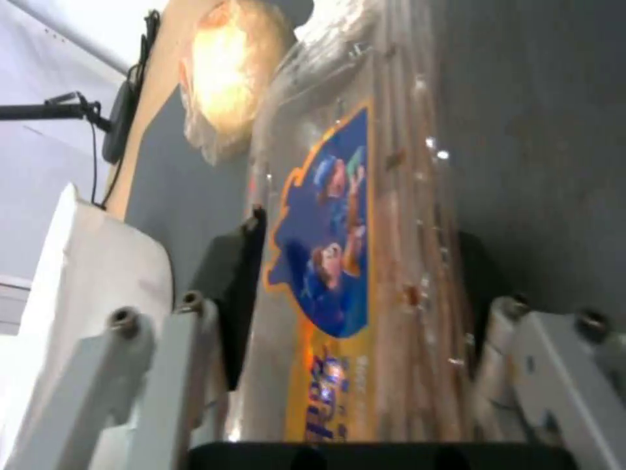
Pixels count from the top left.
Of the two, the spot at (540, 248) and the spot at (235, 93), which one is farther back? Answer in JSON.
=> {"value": "spot at (235, 93)"}
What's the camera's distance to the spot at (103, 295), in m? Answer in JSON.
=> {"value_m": 0.247}
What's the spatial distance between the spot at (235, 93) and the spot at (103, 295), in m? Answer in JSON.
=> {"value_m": 0.157}
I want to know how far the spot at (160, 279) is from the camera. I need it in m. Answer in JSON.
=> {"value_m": 0.298}
